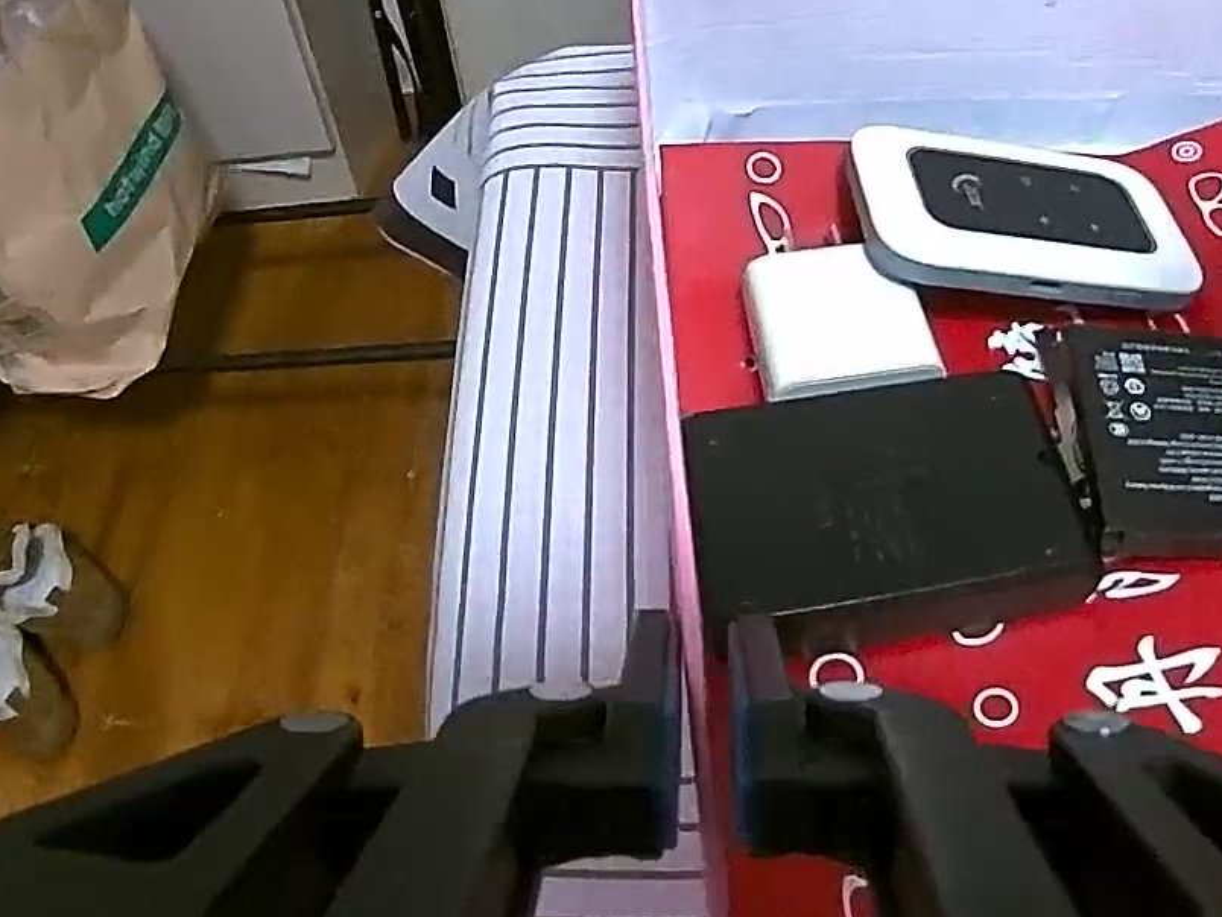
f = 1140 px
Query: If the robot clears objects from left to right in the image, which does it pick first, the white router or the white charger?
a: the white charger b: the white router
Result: a
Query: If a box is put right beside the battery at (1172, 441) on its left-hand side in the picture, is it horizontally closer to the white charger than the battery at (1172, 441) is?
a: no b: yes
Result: b
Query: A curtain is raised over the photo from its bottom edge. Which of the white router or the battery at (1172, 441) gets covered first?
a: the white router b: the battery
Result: b
